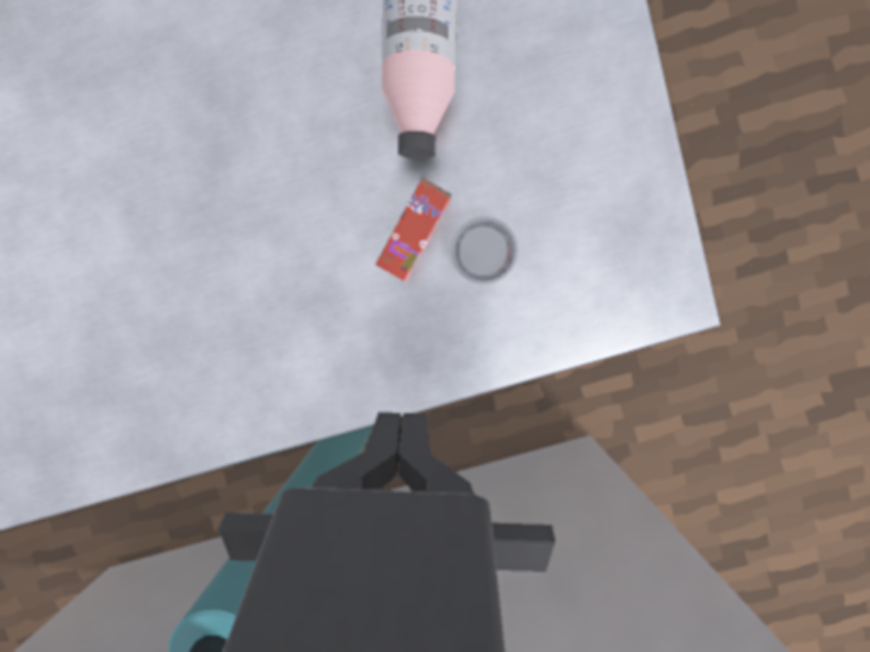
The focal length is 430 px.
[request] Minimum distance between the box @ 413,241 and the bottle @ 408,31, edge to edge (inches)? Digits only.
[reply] 0.6
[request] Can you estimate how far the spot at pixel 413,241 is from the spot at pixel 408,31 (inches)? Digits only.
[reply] 5.7
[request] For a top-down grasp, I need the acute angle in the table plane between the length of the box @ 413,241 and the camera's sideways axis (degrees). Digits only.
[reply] 61
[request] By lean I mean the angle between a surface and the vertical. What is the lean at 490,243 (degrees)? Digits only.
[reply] 90
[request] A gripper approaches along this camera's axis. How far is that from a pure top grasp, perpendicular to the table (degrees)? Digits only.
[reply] 7
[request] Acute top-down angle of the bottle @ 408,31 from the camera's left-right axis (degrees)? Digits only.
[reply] 89
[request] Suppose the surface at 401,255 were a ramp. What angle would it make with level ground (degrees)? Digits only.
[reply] 0
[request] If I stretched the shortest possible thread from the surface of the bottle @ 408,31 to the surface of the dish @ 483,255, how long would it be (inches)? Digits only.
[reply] 2.3
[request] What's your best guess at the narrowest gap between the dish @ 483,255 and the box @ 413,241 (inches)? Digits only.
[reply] 0.7
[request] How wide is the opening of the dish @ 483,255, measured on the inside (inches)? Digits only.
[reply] 2.0
